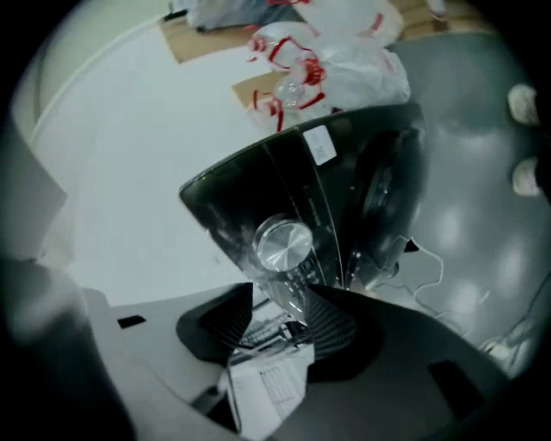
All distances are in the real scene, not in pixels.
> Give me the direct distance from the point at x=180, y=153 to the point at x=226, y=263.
Estimated: 841 mm.
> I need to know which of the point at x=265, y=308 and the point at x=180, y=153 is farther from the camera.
It's the point at x=265, y=308.
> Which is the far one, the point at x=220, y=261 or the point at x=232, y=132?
That's the point at x=220, y=261.
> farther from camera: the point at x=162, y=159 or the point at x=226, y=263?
the point at x=226, y=263
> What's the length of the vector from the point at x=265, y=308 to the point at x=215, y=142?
Best guess: 2318 mm.
